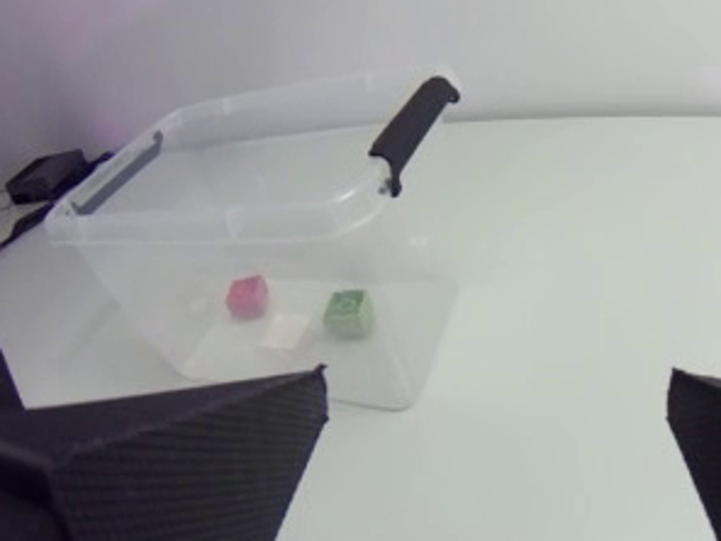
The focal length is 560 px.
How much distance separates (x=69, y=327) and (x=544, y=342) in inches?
21.40

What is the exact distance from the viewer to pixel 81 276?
2.321ft

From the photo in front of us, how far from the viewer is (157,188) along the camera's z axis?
0.48m

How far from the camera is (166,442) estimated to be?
0.07m

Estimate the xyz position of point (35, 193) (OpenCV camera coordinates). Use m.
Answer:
(-0.732, -0.151, 1.067)

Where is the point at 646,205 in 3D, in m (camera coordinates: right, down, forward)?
(0.261, -0.059, 0.459)

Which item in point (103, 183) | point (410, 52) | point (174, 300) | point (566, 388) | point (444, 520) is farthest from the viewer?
point (410, 52)

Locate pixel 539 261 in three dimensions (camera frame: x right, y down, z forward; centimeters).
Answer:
(14.9, -0.7, 44.7)

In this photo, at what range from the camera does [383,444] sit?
1.165 feet

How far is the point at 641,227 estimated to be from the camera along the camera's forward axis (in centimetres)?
43.9

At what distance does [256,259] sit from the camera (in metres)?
0.31

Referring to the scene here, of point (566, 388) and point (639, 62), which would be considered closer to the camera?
point (566, 388)

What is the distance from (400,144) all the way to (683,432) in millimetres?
214

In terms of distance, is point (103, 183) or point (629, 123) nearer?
point (103, 183)

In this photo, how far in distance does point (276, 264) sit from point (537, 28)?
49.2 centimetres

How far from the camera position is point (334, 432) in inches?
14.84

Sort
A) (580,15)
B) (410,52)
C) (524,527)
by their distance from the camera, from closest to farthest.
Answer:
(524,527), (580,15), (410,52)

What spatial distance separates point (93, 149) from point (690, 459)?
1291 millimetres

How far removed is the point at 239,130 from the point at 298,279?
8.53 inches

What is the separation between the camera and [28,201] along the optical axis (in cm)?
110.4

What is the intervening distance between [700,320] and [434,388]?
0.20 metres

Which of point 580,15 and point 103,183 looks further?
point 580,15

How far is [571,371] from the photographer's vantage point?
34.8 centimetres
